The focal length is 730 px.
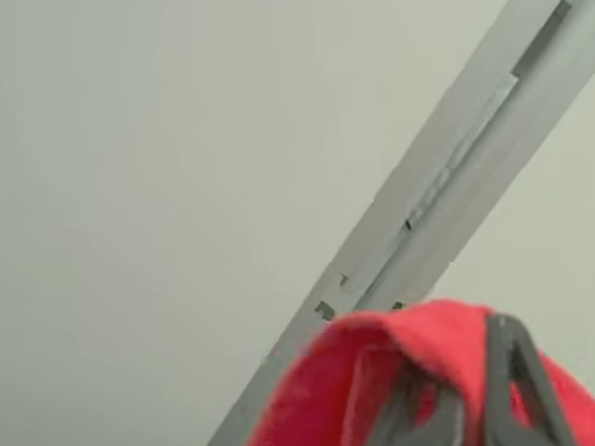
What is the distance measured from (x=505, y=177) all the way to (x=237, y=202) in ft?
0.617

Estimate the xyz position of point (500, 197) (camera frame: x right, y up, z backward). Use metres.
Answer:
(0.147, 0.019, -0.511)

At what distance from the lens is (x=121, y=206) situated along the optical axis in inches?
18.76

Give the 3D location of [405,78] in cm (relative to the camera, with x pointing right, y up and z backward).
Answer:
(7.1, 9.3, -46.8)

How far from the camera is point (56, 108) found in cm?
44.9

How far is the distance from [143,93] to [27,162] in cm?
7.9

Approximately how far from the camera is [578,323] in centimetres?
56.5

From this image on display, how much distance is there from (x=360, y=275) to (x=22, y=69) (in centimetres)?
24.1

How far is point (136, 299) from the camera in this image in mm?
504

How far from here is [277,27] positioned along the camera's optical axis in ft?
1.460

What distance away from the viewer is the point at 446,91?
47.5 cm

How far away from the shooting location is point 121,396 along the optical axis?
532 mm

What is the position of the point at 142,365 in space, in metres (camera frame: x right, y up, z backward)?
(-0.106, -0.101, -0.525)

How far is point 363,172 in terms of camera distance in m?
0.488

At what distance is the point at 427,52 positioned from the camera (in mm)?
464

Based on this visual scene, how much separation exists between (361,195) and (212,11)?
146 mm
